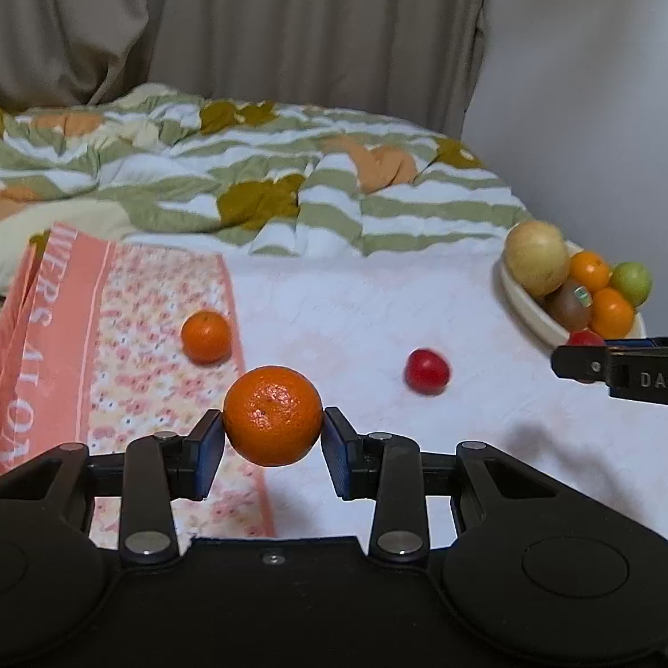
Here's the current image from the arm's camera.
Before I pick it up, is the small orange fruit located at (272,410) wider than 5.5 cm? Answer yes or no.

No.

How far is the small orange fruit located at (272,410) from where the picture was taken? A rough figure will do.

14 cm or so.

